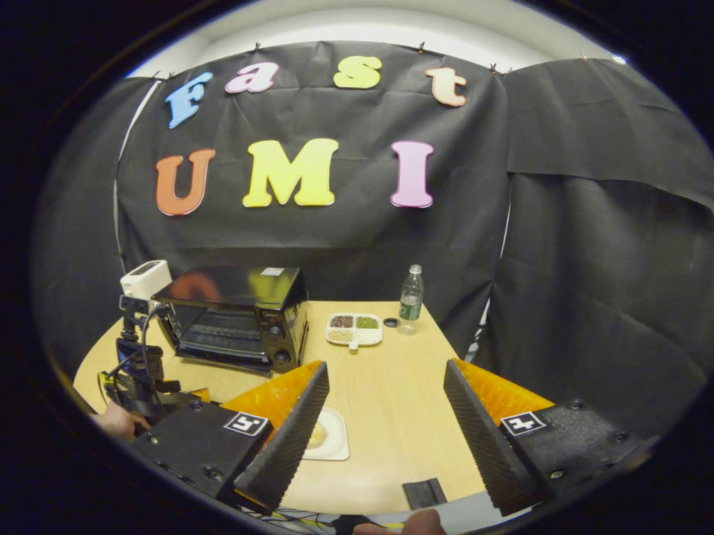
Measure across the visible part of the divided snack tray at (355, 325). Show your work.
Real size ≈ 15.0 cm
Edge pixels: (326, 329), (381, 329)
Apparent size = 381 − 326 = 55 px
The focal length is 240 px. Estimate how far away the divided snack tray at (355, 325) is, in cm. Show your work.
Distance from the camera = focal length × real size / apparent size = 240 × 15.0 / 55 = 65.5 cm
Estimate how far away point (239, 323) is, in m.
0.538
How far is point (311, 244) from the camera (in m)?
0.855
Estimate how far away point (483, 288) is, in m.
1.048
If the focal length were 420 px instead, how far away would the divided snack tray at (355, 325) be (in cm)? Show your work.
Distance from the camera = focal length × real size / apparent size = 420 × 15.0 / 55 = 114.5 cm
